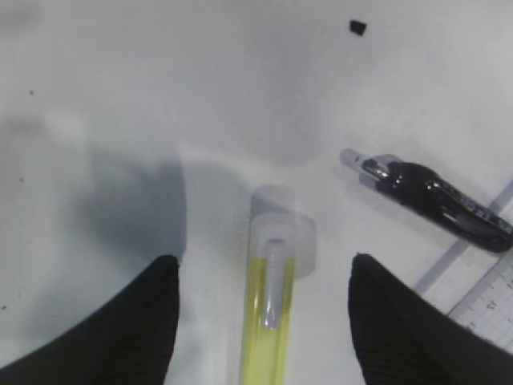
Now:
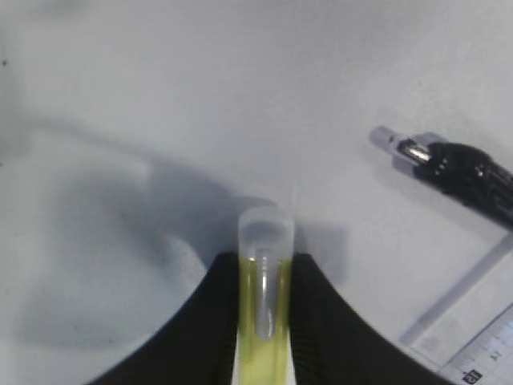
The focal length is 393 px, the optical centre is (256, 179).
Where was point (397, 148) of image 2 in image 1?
[362, 166]
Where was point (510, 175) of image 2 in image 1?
[453, 188]
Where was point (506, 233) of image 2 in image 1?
[455, 239]
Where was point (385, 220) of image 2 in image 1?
[354, 228]
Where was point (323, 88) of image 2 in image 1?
[300, 117]
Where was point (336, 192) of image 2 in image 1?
[312, 203]
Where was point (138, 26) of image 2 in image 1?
[149, 65]
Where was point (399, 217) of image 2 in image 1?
[366, 225]
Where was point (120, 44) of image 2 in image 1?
[133, 79]
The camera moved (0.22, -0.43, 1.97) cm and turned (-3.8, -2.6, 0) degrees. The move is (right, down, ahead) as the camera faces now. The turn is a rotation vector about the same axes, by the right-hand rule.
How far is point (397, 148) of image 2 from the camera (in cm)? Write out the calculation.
Match in image 1: (362, 166)
Lens distortion: small
Corrected for the turn = (362, 166) rotated by (3.8, 2.6, 0) degrees = (382, 139)
Disparity in x = 382 - 397 = -15 px
Pixels from centre = 382 - 256 = 126 px
Depth = (focal length * move right - pixels from centre * move ahead) / disparity = (393 * 0.22 - 126 * 1.97) / (-15) = (86.46 - 248.22) / (-15) = -161.76 / (-15) = 10.8 cm
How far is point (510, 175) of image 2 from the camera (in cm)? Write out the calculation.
Match in image 1: (453, 188)
Lens distortion: small
Corrected for the turn = (453, 188) rotated by (3.8, 2.6, 0) degrees = (476, 162)
Disparity in x = 476 - 510 = -34 px
Pixels from centre = 476 - 256 = 220 px
Depth = (focal length * move right - pixels from centre * move ahead) / disparity = (393 * 0.22 - 220 * 1.97) / (-34) = (86.46 - 433.4) / (-34) = -346.94 / (-34) = 10.2 cm
